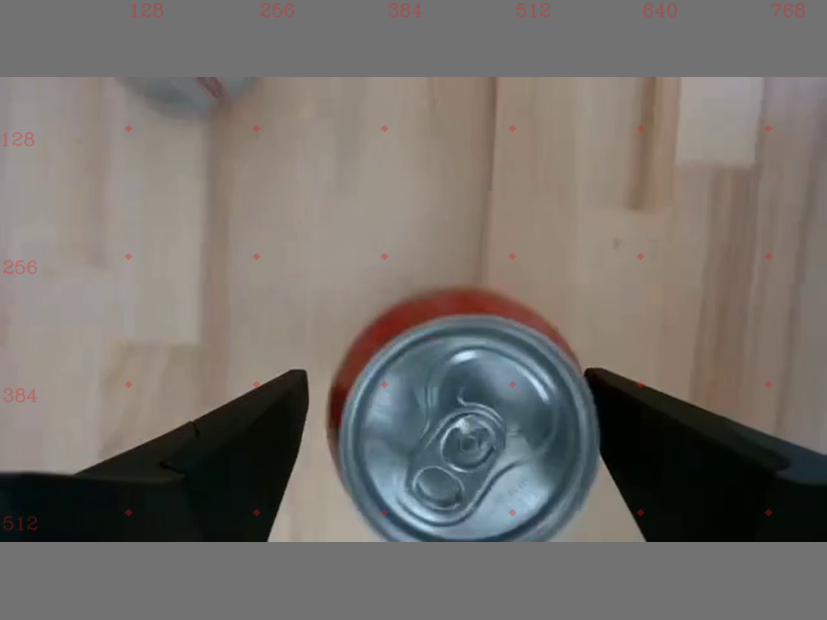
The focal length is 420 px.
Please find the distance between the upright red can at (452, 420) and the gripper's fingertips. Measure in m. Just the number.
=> 0.022
